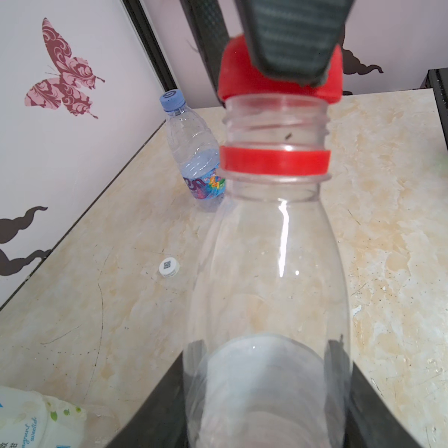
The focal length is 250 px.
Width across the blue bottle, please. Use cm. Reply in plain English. To grasp the blue bottle, the gripper must open about 6.9cm.
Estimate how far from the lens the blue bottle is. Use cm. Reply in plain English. By my estimate, the blue bottle is 38.9cm from the camera.
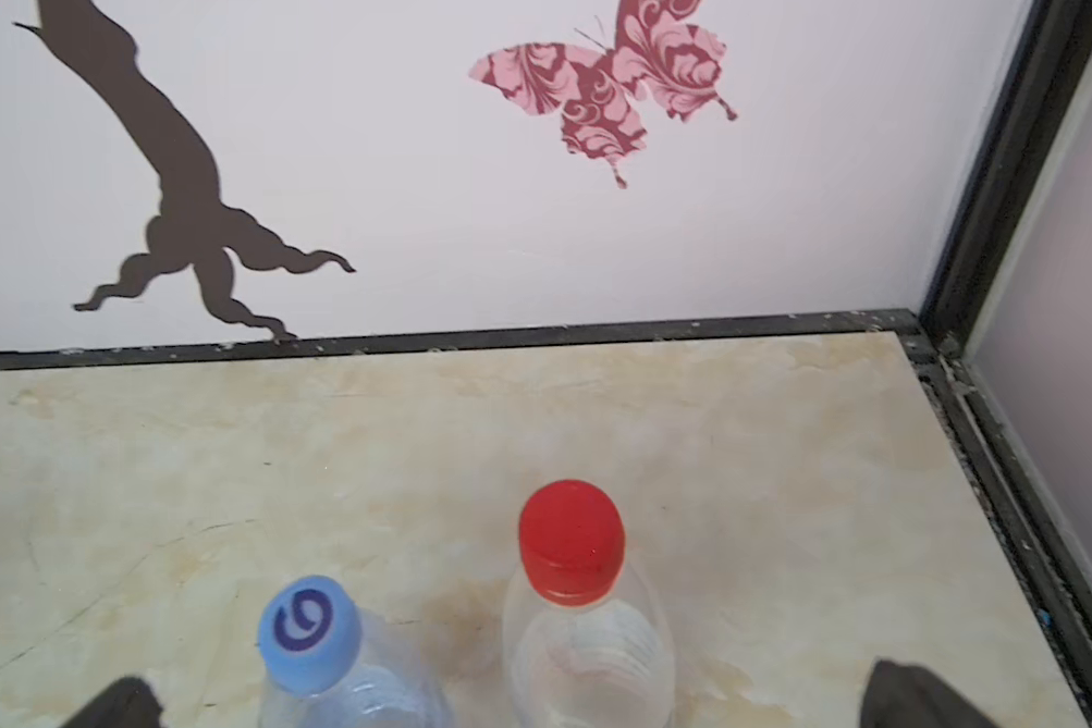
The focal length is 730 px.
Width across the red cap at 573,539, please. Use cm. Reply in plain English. To grasp the red cap at 573,539, the gripper must open about 3.1cm.
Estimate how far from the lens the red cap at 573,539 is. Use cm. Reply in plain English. By my estimate, the red cap at 573,539 is 21.6cm from the camera.
